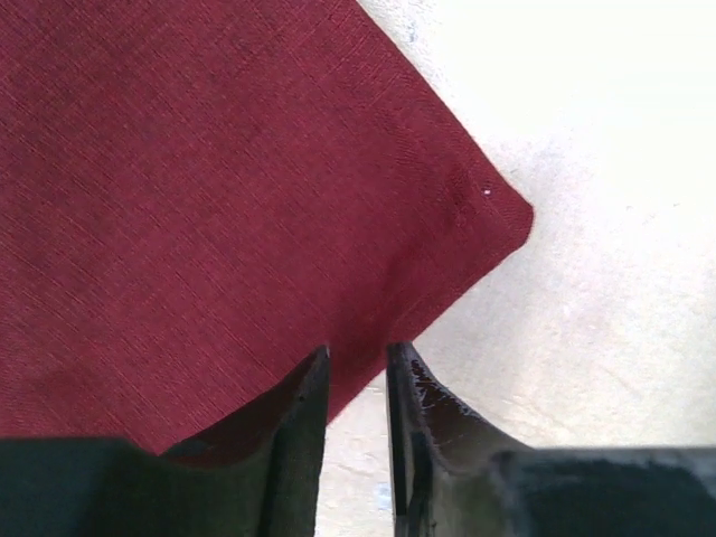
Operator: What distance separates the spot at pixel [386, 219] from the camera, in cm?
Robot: It's roughly 16.7 cm from the lens.
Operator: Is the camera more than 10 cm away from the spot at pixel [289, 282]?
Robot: yes
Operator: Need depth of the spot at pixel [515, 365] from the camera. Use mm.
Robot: The spot at pixel [515, 365] sits about 199 mm away.
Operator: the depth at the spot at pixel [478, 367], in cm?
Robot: Close to 19.7 cm.
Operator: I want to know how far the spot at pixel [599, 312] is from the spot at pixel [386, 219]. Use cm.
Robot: It comes to 10.3 cm.
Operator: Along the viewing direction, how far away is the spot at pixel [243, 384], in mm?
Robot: Close to 177 mm.
